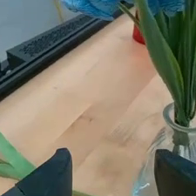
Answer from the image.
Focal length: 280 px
Range to the spot at 31,130? Answer in a sentence.

The spot at 31,130 appears at a camera distance of 35.3 cm.

Find the depth of the spot at 177,6. Answer in a sentence.

From where the picture was taken, the spot at 177,6 is about 15.2 cm away.

From the camera, how far is the spot at 60,105? Answer in a sentence.

From the lens, the spot at 60,105 is about 39.0 cm away.

Tell me the distance between the camera and the spot at 179,97. Answer in a sentence.

Seen from the camera, the spot at 179,97 lies at a depth of 20.5 cm.

Depth check: which is nearer the camera, the spot at 125,63 or the spot at 74,114? Answer in a sentence.

The spot at 125,63 and the spot at 74,114 differ in depth, and the closer of them is the spot at 74,114.

Length of the straight line joining the spot at 74,114 and the spot at 31,130? Answer in a sentence.

The straight-line distance between the spot at 74,114 and the spot at 31,130 is 6.1 cm.

